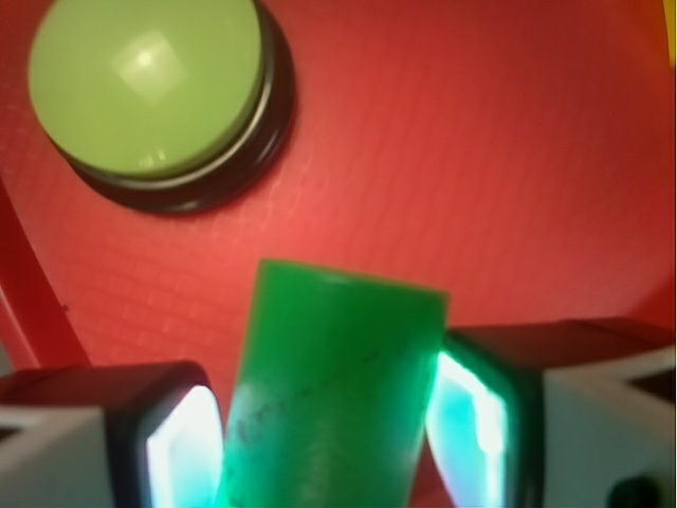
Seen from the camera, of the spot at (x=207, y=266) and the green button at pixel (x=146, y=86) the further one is the spot at (x=207, y=266).
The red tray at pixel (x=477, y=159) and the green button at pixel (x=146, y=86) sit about 0.117 meters from each other.
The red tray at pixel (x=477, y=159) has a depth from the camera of 0.133 meters.
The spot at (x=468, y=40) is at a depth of 0.132 meters.
